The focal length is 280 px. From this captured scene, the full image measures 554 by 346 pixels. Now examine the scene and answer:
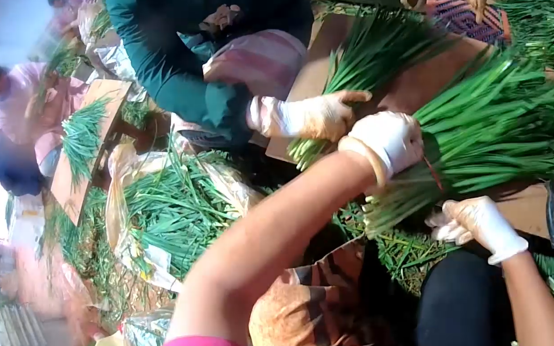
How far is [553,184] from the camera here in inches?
11.87

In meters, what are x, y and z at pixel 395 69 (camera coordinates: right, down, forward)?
(0.226, -0.210, 0.482)

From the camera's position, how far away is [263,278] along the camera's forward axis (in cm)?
24.4

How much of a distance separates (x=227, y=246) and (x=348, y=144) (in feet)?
0.579

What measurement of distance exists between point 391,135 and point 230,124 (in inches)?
9.86

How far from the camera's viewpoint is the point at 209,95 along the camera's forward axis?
16.73 inches

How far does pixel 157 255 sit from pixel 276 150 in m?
0.464

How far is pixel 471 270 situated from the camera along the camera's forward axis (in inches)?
12.42

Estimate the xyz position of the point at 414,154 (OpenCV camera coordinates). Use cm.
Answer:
(16.8, -2.4, 30.9)

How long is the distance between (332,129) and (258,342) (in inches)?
14.89

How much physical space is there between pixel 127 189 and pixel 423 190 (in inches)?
33.27

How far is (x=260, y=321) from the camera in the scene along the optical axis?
39.5 centimetres

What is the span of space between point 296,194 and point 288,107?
0.217m

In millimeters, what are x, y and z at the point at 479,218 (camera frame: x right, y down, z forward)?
(260, 57, 282)

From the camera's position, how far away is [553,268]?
1.215ft

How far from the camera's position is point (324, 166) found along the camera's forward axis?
0.297 m

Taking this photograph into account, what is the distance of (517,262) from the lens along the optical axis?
23.2cm

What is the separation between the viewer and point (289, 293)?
404 millimetres
